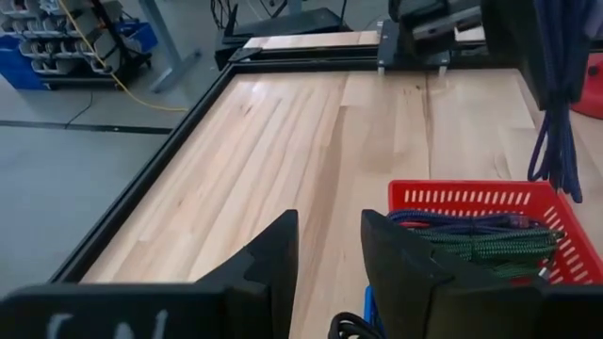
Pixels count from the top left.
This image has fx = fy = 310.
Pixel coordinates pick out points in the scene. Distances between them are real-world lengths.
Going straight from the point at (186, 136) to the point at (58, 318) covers 53 cm.
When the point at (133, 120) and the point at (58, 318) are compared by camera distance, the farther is the point at (133, 120).
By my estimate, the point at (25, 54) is 278 cm from the camera.
